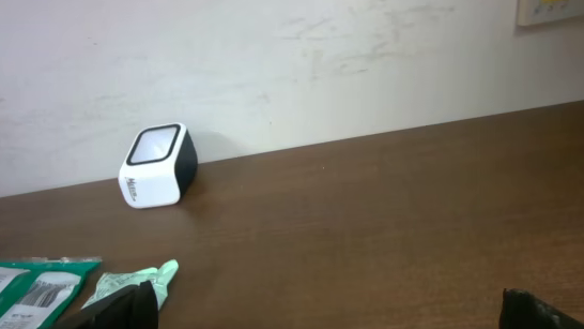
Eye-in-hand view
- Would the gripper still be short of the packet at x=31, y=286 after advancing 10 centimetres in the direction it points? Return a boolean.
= True
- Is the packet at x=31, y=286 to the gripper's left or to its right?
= left
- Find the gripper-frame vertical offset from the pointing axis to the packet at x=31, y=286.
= Down: 18.8 centimetres
